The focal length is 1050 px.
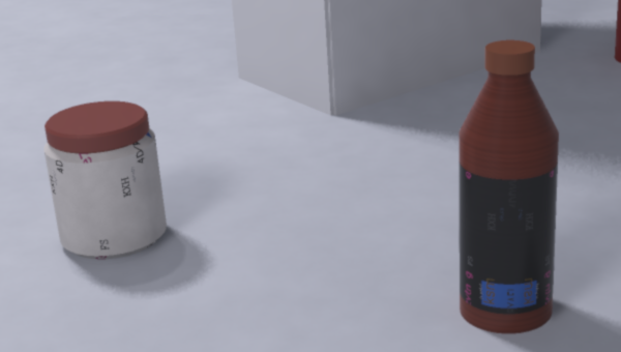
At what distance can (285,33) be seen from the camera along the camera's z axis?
1104 mm

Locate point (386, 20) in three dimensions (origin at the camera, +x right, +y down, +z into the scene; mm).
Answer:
(78, -160, 1081)

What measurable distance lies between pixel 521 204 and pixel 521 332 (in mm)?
93

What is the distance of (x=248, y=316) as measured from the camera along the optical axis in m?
0.725

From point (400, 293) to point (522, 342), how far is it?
0.102 m

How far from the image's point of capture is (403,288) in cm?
74.6

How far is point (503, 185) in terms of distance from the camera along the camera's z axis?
64.2cm

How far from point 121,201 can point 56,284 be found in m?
0.077

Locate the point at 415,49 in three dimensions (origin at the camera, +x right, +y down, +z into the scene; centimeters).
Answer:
(11.2, -13.5, 111.7)

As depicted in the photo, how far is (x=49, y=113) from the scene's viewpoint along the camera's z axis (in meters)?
1.136

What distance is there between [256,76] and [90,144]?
423 mm

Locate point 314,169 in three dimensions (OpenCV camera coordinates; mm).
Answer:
(3, -6, 953)

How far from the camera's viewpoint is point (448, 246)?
79.9 cm

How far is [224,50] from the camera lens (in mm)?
1316

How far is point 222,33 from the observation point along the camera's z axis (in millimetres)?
1386

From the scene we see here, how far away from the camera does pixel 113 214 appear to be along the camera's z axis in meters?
0.797
